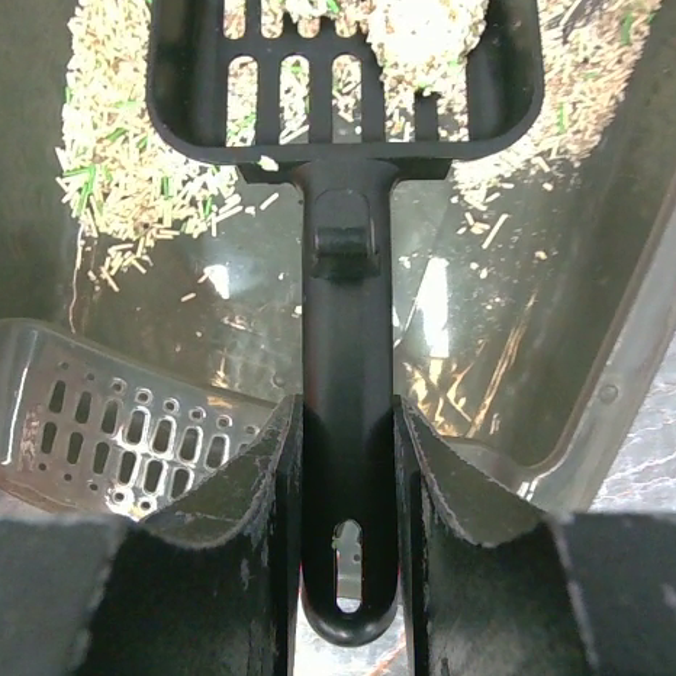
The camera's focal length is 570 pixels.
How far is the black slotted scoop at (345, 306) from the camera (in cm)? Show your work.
True size ≈ 14.9 cm
Endpoints: (345, 38), (345, 644)
Size in pixels = 644 − 38 = 606 px
Distance = focal length × true size / size in pixels = 570 × 14.9 / 606 = 14.0 cm
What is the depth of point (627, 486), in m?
0.281
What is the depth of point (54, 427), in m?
0.204
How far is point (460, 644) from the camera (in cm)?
6.3
